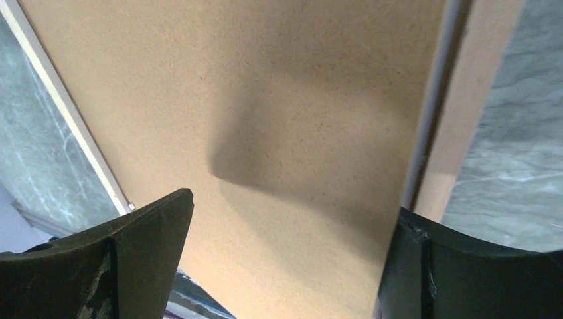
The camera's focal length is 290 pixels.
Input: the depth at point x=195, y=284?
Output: 44.5 cm
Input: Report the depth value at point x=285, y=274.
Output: 16.8 cm
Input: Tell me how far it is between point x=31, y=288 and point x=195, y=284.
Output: 43.5 cm
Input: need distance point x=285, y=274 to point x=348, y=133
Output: 10.6 cm
